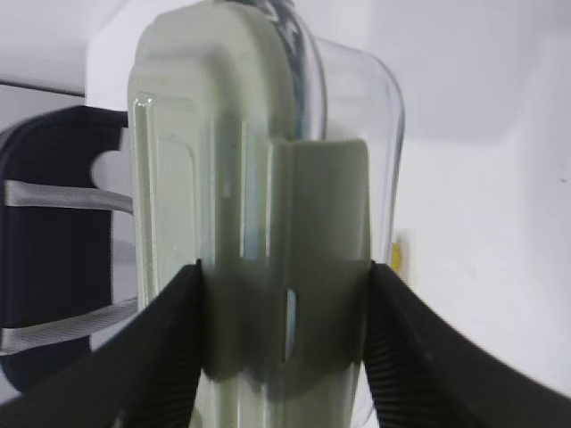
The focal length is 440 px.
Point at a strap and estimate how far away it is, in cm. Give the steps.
Position in the image: (20, 339)
Edges: (66, 318), (71, 339)
Size in the image = √((71 − 66)² + (339 − 318)²) = 22 px
Actual size ≈ 1.8 cm
Distance = focal length × actual size / size in the image = 440 × 1.8 / 22 = 36.0 cm
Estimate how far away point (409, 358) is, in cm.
7.7
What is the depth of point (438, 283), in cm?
28.5
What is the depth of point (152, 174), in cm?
12.8
